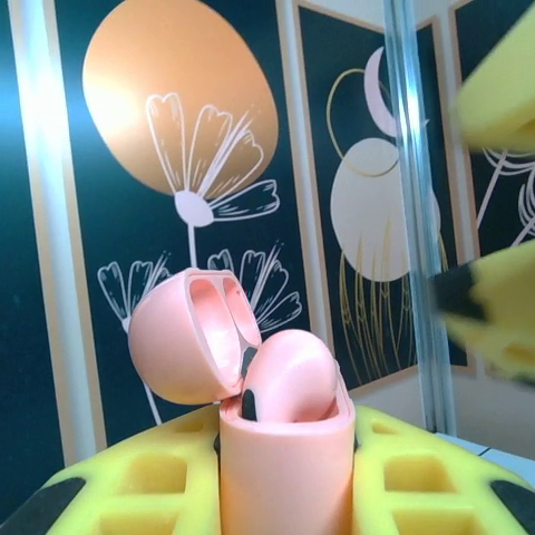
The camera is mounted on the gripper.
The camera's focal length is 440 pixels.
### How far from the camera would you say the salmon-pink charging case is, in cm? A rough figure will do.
~7 cm.

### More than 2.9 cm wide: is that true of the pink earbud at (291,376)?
No.

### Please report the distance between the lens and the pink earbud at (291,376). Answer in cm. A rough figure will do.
~7 cm.

